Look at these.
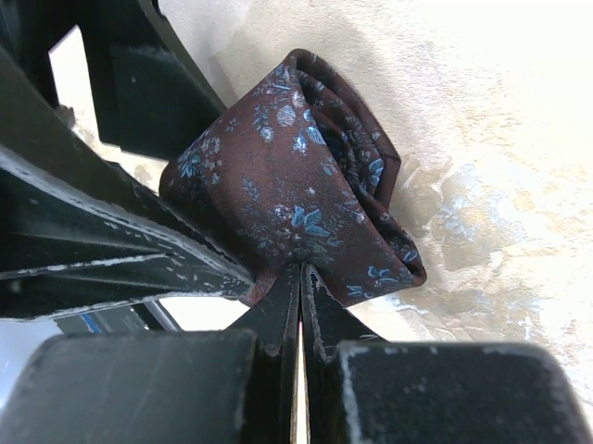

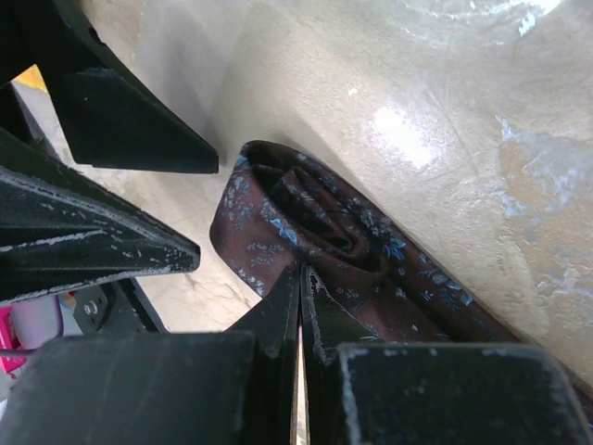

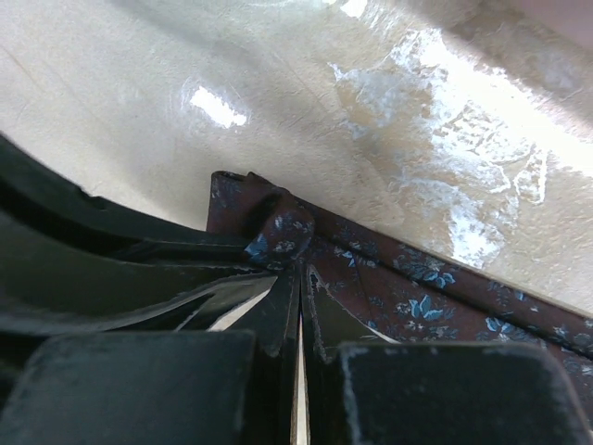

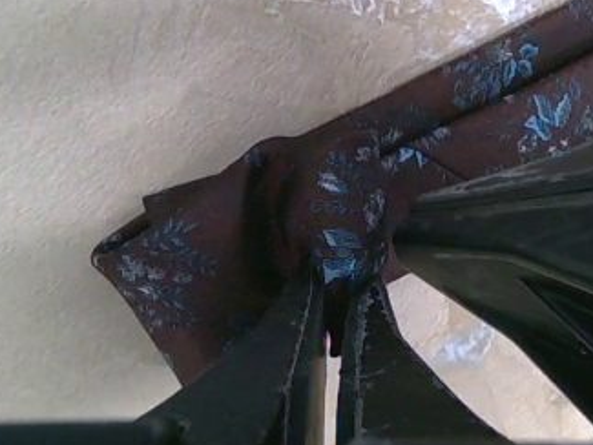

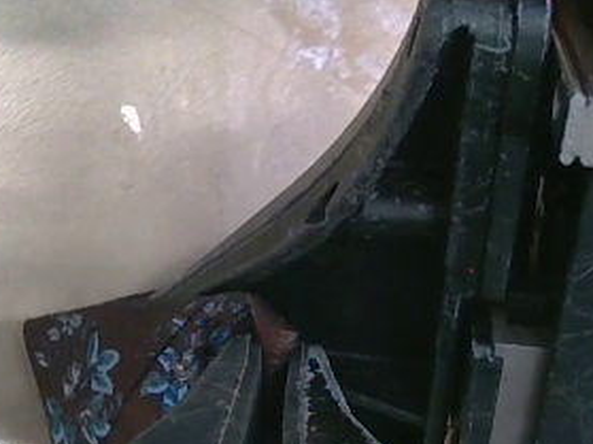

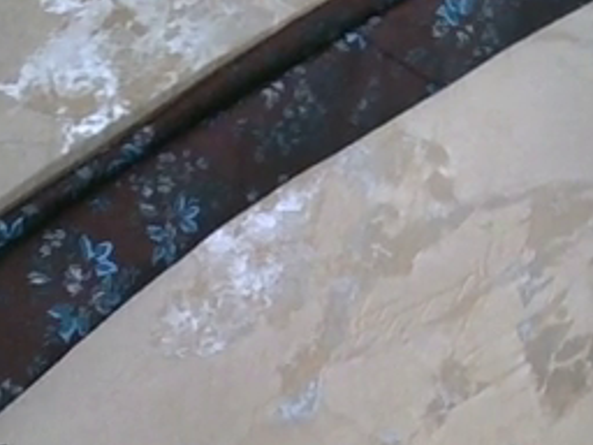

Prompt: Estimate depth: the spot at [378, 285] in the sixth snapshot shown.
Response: It's roughly 32.0 centimeters from the lens.

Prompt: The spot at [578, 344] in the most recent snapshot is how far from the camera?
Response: It's 39.1 centimeters away.

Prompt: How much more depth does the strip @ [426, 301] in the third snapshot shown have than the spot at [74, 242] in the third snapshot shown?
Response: About 8.3 centimeters.

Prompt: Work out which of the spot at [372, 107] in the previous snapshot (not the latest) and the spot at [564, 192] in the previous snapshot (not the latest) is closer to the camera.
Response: The spot at [564, 192] in the previous snapshot (not the latest), it seems.

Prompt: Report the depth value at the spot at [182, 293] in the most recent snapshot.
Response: The depth is 27.5 centimeters.

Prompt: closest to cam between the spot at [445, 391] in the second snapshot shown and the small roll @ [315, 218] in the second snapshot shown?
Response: The spot at [445, 391] in the second snapshot shown is closer.

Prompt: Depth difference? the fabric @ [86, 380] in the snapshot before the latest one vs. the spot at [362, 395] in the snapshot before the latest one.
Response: It's 5.0 centimeters deeper.

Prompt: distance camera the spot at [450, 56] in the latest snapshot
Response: I'd say 31.1 centimeters.

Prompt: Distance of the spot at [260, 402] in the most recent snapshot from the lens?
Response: That's 29.9 centimeters.

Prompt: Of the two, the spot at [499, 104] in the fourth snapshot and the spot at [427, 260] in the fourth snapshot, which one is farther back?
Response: The spot at [499, 104] in the fourth snapshot is the farther one.

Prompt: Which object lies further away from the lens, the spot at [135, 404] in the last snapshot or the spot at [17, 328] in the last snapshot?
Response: The spot at [135, 404] in the last snapshot is farther.

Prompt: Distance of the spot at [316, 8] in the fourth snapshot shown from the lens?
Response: Maybe 16.1 centimeters.

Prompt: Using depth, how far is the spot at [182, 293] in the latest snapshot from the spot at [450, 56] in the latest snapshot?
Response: Estimated: 12.0 centimeters.

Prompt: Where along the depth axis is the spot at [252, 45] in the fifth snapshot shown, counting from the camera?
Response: I'd say 23.5 centimeters.

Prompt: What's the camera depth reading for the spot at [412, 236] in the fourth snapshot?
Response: The camera is 13.3 centimeters from the spot at [412, 236] in the fourth snapshot.

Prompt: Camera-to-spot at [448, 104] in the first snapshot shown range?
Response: That's 13.5 centimeters.

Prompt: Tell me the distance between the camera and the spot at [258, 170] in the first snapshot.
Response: About 11.8 centimeters.

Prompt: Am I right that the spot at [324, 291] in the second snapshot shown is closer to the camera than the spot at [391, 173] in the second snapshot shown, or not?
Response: yep

